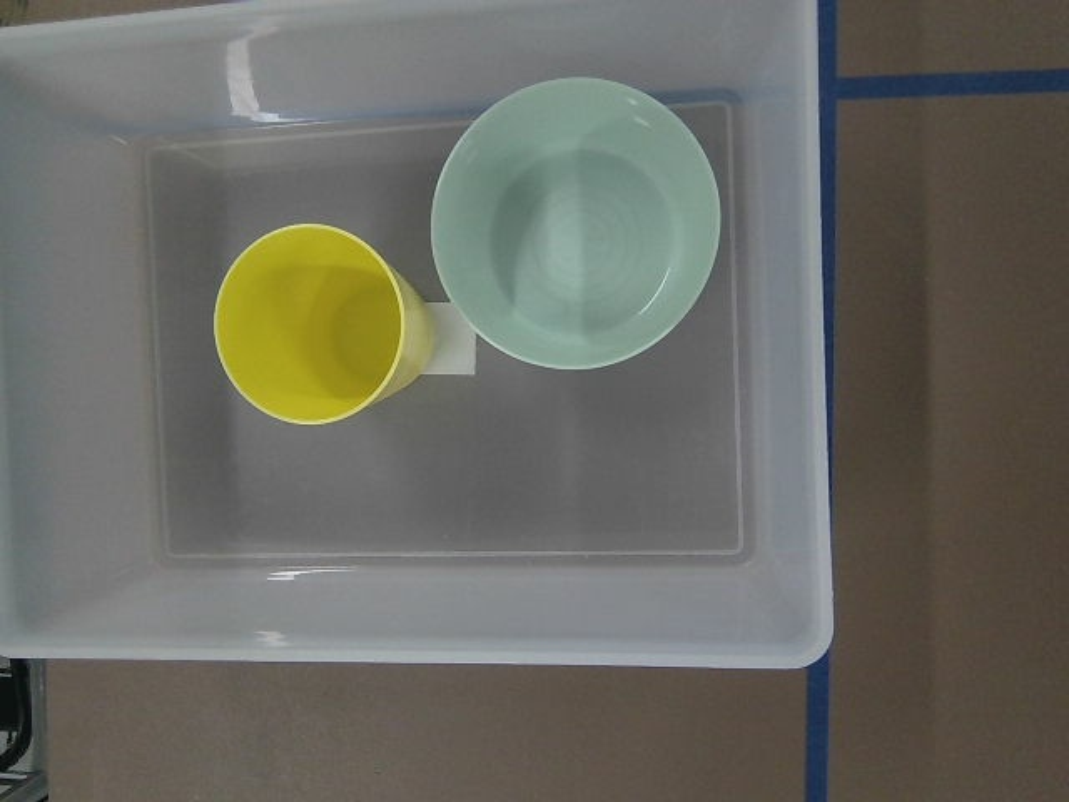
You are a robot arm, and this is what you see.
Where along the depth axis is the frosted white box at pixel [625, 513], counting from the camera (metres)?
Its depth is about 0.367m.

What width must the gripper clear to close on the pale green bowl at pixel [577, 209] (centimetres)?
12.0cm or so.

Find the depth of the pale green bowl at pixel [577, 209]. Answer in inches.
It's about 14.3in away.

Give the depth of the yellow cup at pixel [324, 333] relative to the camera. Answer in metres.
Roughly 0.368m from the viewpoint.

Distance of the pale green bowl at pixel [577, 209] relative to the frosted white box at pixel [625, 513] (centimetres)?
14.4cm

